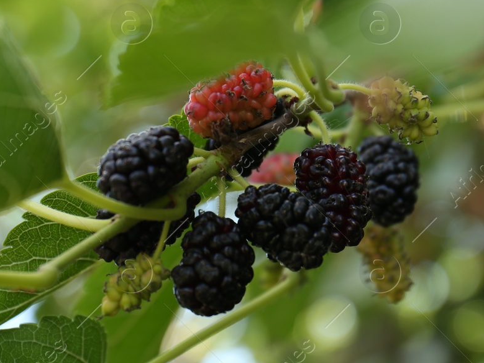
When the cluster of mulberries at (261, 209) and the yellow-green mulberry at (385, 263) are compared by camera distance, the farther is the yellow-green mulberry.
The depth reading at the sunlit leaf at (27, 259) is 18cm.
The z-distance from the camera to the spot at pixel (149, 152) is 17cm.
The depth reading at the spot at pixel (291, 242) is 17cm.
